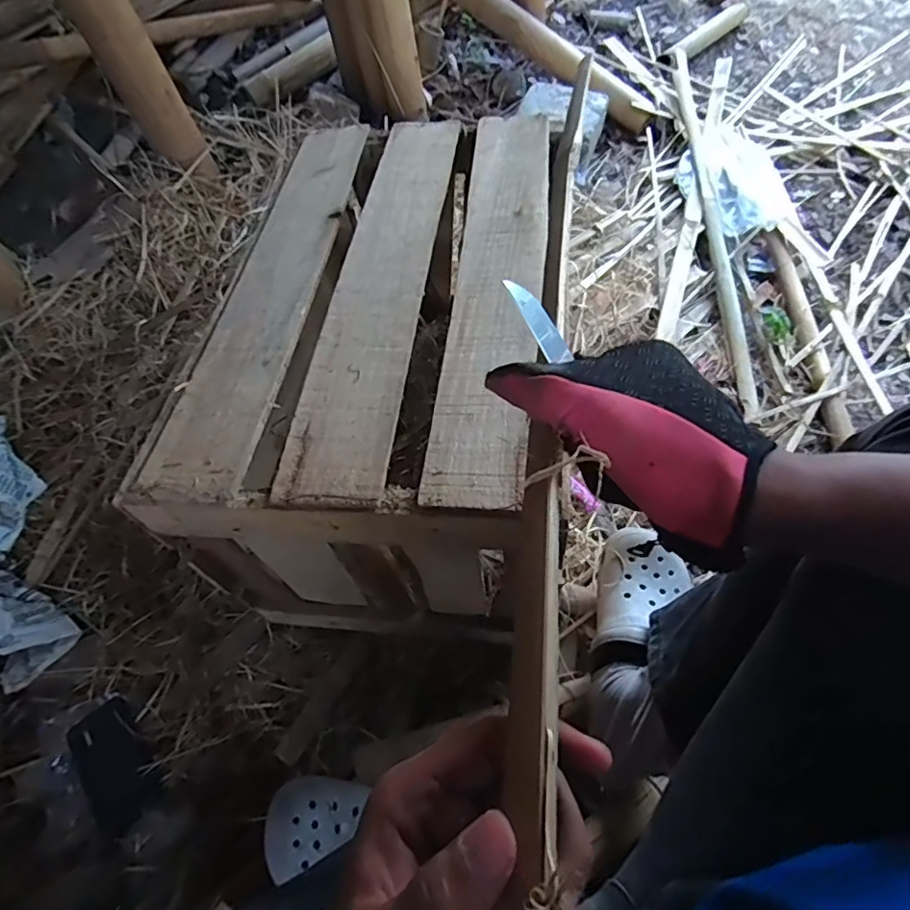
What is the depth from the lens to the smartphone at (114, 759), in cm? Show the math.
Edges: (92, 711), (138, 821)
Physical size across the view ≈ 15.7 cm
Size in pixels = √((138 − 92)² + (821 − 711)²) = 119 px
Focal length ≈ 550 px
Depth = focal length × physical size ÷ size in pixels = 550 × 15.7 ÷ 119 = 72.6 cm
